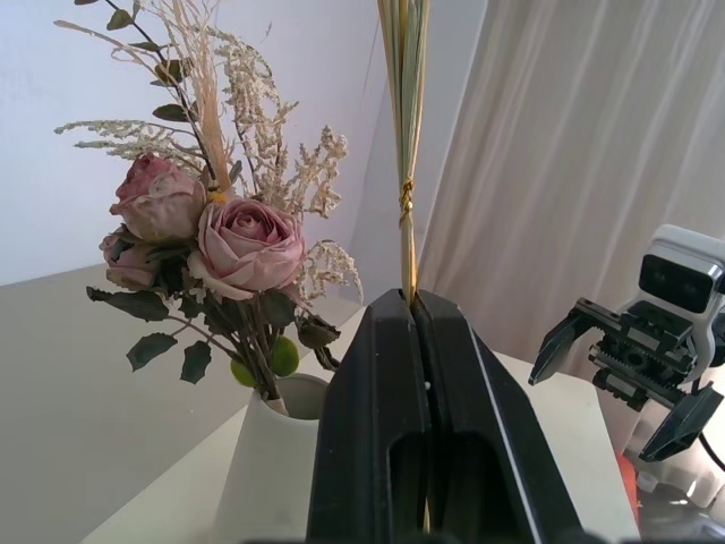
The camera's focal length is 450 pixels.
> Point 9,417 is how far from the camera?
about 0.38 m
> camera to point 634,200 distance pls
about 1.31 m
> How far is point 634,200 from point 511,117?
about 0.46 m
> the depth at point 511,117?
about 1.46 m
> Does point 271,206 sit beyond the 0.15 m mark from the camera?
yes
